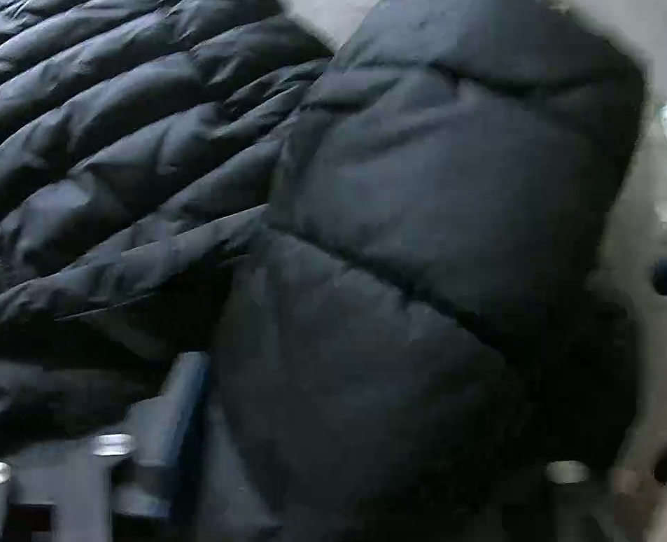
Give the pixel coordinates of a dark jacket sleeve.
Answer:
[432, 199]

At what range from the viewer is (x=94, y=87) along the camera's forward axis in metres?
0.16

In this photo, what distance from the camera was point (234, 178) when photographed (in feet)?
0.51

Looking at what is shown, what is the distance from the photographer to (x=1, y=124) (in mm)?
148

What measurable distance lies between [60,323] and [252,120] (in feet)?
0.36

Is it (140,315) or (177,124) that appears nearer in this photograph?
(140,315)

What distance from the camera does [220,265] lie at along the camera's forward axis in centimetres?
13.6

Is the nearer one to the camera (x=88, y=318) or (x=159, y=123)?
(x=88, y=318)

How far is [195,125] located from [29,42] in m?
0.13

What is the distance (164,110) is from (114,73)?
39 mm

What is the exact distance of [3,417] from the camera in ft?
0.34

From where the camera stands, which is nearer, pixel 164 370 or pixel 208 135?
pixel 164 370

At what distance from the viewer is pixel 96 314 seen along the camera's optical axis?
0.398 ft

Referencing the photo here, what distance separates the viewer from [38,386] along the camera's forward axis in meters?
0.11

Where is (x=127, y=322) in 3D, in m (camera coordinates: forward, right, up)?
(0.125, -0.066, -0.017)

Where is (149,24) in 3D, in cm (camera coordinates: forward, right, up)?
(18.4, -9.4, 13.1)

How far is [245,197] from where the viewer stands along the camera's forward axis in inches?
6.13

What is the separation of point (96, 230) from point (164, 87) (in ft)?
0.24
